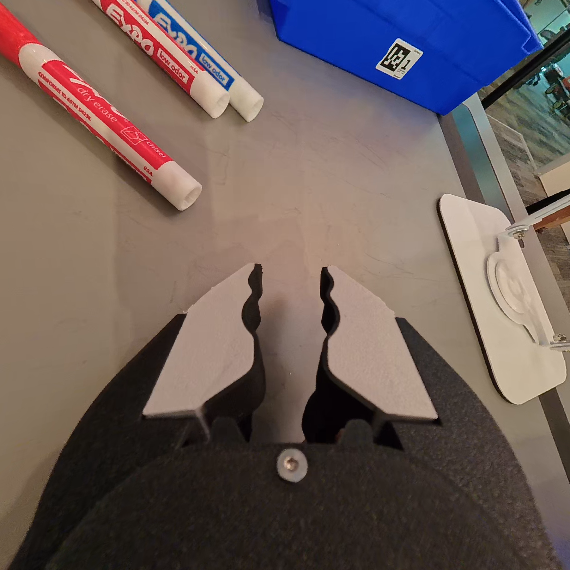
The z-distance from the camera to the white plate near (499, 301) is 26.3cm.
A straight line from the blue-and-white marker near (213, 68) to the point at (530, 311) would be 39.1cm long.
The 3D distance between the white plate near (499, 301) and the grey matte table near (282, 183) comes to 25.7cm.
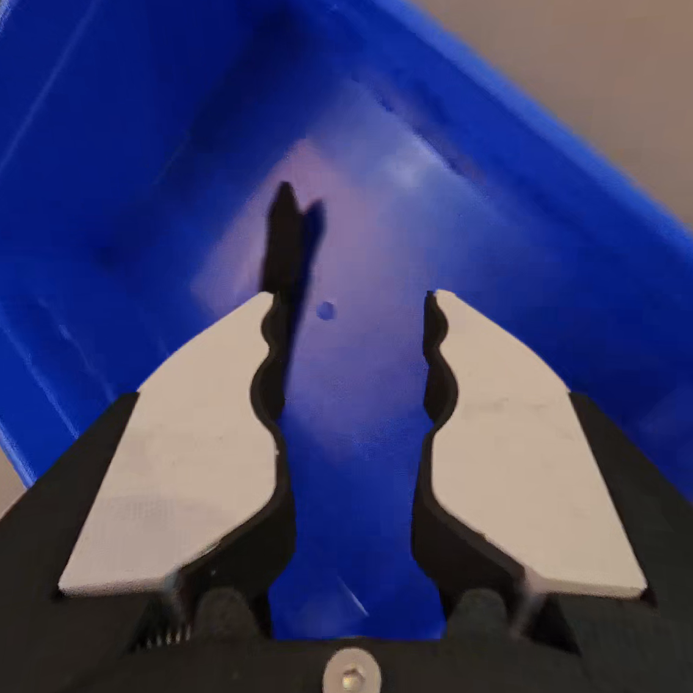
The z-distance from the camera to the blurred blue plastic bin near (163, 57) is 23.7cm.
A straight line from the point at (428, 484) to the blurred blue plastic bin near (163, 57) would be 25.2cm long.
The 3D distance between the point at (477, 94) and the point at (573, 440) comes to 9.9cm.
